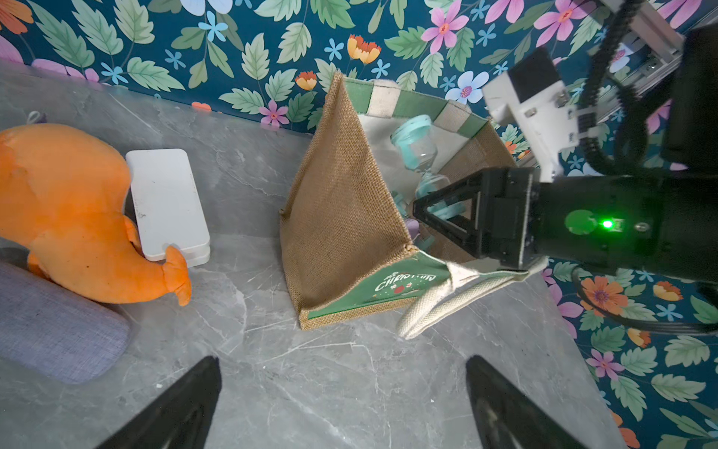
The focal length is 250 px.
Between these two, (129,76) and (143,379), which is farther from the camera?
(129,76)

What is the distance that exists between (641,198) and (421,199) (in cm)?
13.9

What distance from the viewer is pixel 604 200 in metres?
0.151

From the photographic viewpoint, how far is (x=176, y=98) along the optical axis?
447mm

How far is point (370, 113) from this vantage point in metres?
0.281

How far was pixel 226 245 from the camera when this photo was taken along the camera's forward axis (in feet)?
1.181

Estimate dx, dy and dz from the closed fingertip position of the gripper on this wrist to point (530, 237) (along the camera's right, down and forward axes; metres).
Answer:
(0.133, -0.043, 0.086)

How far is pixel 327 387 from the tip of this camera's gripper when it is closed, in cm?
27.9

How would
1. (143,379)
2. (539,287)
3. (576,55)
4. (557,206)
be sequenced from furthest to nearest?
(539,287) → (576,55) → (143,379) → (557,206)

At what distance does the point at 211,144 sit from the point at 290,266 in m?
0.254

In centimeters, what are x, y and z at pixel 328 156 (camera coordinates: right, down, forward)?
(-1.9, -6.3, 24.5)

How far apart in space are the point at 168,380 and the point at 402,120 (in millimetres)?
385

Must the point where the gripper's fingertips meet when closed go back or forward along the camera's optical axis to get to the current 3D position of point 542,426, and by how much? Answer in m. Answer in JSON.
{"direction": "back", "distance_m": 0.033}

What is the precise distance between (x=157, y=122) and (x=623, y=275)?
38.87 inches

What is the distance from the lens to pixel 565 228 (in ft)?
0.542

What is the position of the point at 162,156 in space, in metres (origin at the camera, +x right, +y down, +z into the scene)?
(-0.237, -0.084, 0.322)

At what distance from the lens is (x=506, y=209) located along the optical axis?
180 mm

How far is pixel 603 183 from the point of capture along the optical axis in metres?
0.153

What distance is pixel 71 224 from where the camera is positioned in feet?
0.782

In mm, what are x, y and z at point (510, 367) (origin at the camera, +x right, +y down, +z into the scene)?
(309, 251, 474)

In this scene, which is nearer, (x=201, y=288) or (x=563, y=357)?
(x=201, y=288)

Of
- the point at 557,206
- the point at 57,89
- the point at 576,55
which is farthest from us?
the point at 576,55

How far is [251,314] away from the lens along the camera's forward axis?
0.332m

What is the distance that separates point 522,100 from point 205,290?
0.379 m

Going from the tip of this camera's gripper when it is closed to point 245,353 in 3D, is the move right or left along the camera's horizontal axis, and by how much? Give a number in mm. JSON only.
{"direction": "left", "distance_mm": 126}

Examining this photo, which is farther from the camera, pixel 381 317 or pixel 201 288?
pixel 381 317

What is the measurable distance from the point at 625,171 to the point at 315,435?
14.50 inches
